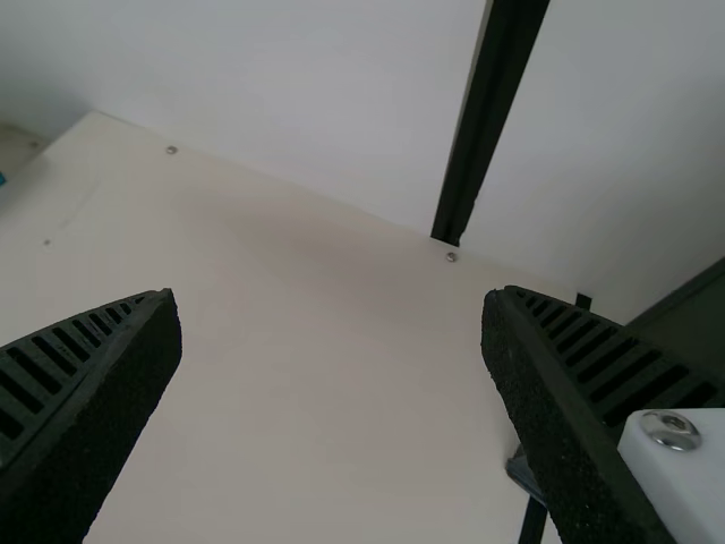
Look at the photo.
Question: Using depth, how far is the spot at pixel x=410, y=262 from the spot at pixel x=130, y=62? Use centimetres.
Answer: 43.8 centimeters.

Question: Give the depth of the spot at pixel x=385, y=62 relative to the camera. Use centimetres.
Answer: 41.1 centimeters.

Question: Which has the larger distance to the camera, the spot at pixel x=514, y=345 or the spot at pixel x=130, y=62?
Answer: The spot at pixel x=130, y=62.

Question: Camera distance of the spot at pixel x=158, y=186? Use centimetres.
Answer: 61.5 centimeters.

